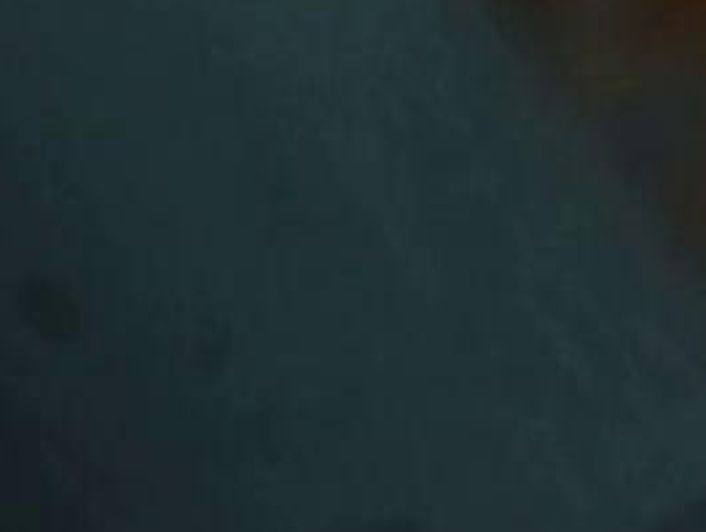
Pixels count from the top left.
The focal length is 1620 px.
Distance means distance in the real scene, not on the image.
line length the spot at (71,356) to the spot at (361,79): 10.7 cm
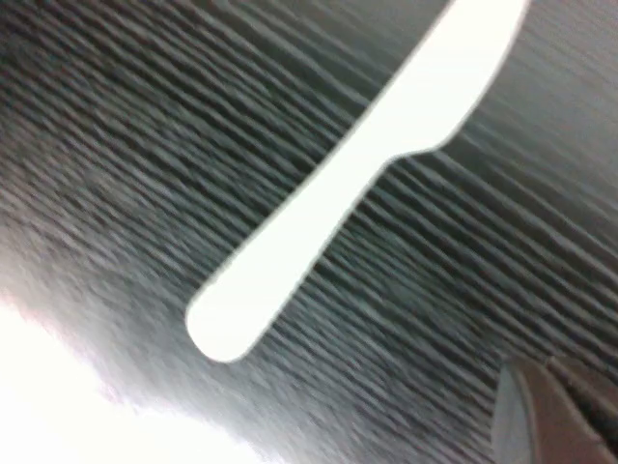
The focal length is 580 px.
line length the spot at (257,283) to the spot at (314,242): 2.5 cm
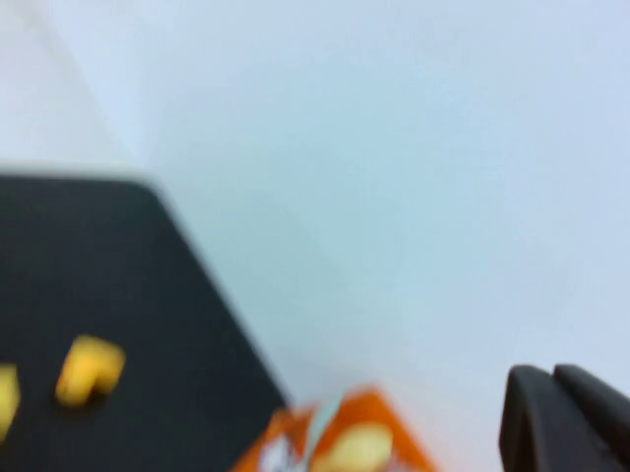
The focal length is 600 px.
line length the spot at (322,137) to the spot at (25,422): 38.1 cm
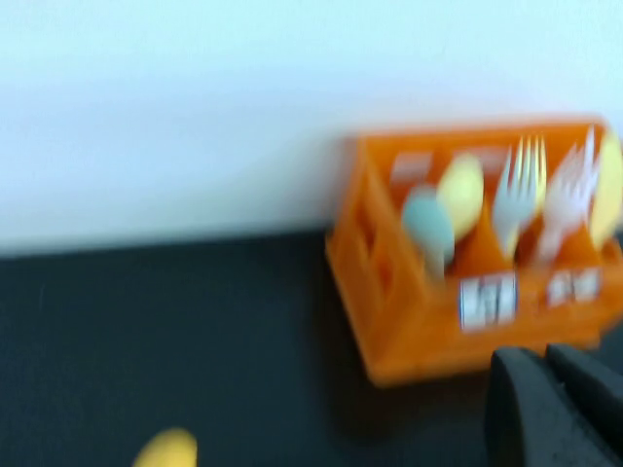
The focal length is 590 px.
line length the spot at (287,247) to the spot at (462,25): 22.7 cm
